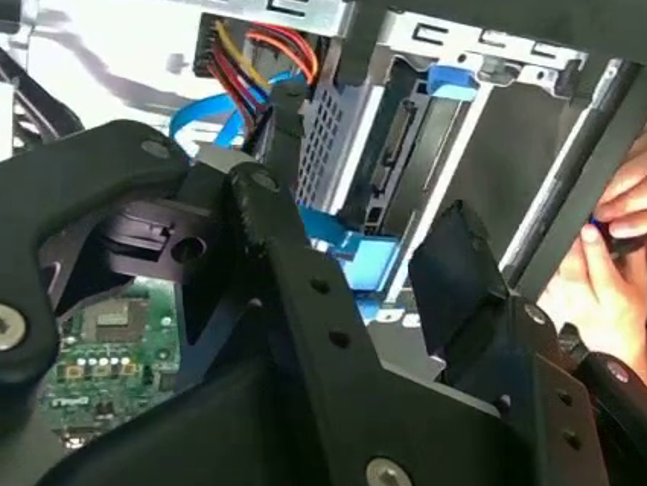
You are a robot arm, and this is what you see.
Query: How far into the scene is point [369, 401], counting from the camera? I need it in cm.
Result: 7.3 centimeters.
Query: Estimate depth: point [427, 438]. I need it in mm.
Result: 80 millimeters.
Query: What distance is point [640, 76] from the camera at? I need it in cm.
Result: 21.4 centimeters.
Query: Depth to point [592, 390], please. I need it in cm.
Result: 11.1 centimeters.
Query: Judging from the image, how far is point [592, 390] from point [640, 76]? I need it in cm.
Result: 14.9 centimeters.
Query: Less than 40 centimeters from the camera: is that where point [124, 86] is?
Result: Yes.
